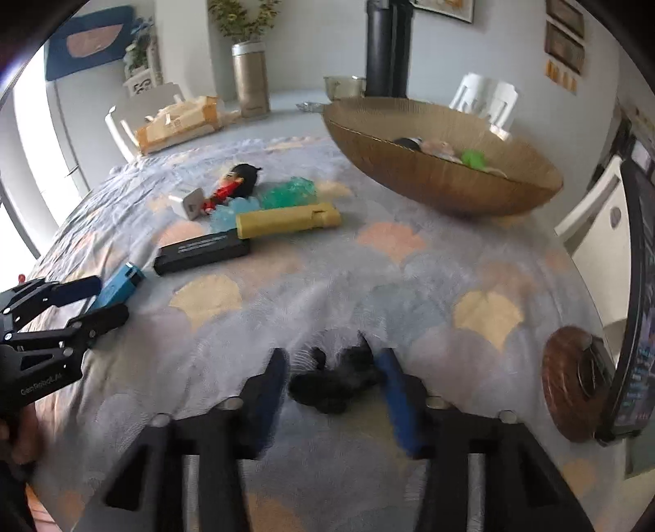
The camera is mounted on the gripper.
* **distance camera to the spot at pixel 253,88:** 38.6 centimeters
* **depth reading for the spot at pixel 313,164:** 26.9 centimeters
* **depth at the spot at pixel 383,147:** 14.5 centimeters
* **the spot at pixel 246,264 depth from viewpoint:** 17.3 centimeters
